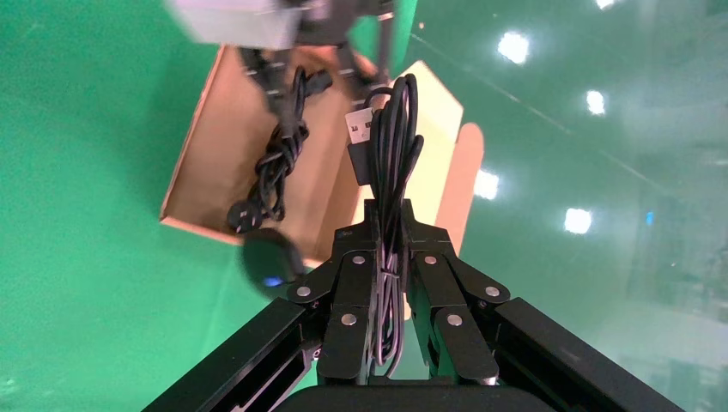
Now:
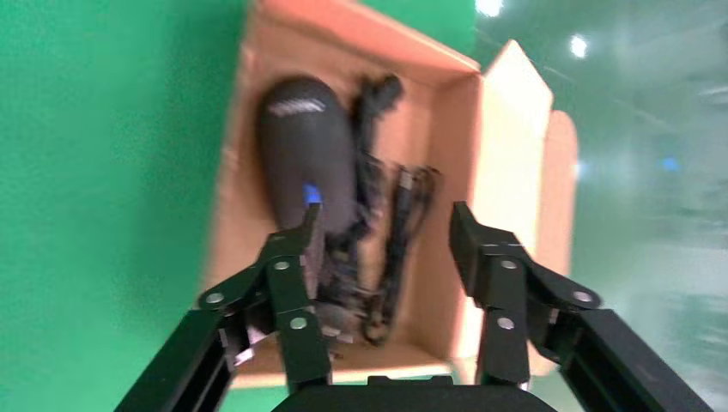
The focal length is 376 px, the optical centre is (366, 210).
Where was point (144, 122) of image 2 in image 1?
[157, 52]
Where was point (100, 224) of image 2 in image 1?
[118, 107]
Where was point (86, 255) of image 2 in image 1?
[106, 123]
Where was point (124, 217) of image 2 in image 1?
[133, 106]
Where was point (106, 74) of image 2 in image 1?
[139, 18]
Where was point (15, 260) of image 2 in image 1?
[66, 114]
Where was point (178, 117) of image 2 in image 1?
[178, 54]
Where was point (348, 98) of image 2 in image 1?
[298, 66]
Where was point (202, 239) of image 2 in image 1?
[179, 133]
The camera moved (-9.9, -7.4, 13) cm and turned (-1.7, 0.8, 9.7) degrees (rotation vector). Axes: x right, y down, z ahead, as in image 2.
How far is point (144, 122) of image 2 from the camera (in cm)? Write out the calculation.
Same point in image 1: (157, 52)
Lens distortion: small
With the camera's turn undone = (157, 52) rotated by (1.7, -0.8, -9.7) degrees = (122, 76)
Disparity in y = 76 − 122 = -46 px
Pixels from centre = 76 − 210 = -134 px
Depth = (focal length × move down − pixels from centre × move ahead) ÷ disparity = (376 × (-7.4) − (-134) × 13) ÷ (-46) = (-2782.4 − (-1742)) ÷ (-46) = -1040.4 ÷ (-46) = 22.6 cm
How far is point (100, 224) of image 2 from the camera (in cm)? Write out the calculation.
Same point in image 1: (118, 107)
Lens distortion: small
With the camera's turn undone = (118, 107) rotated by (1.7, -0.8, -9.7) degrees = (94, 139)
Disparity in y = 139 − 224 = -85 px
Pixels from centre = 139 − 210 = -71 px
Depth = (focal length × move down − pixels from centre × move ahead) ÷ disparity = (376 × (-7.4) − (-71) × 13) ÷ (-85) = (-2782.4 − (-923)) ÷ (-85) = -1859.4 ÷ (-85) = 21.9 cm
